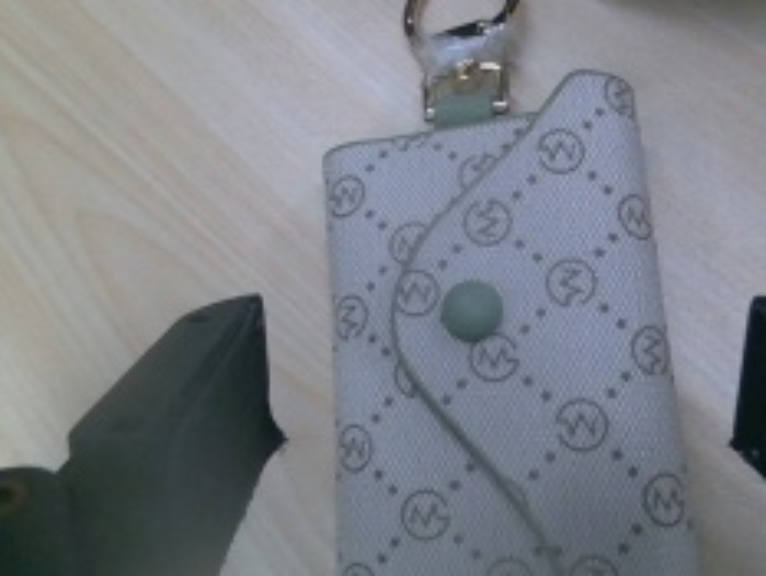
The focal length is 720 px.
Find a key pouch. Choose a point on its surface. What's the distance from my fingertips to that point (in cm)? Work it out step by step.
Where the fingertips would meet: pixel (495, 350), depth: about 11.2 cm
Key pouch: pixel (507, 396), depth: about 12.0 cm
Ahead = object depth - fingertip depth = 12.0 - 11.2 = 0.8 cm
Right of the fingertips: about 0.3 cm
Down from the fingertips: about 0.8 cm
Distance = sqrt(ahead^2 + right^2 + down^2) = sqrt(0.8^2 + 0.3^2 + 0.8^2) = 1.2 cm
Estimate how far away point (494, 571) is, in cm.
12.0
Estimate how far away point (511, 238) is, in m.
0.127
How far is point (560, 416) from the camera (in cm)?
11.8
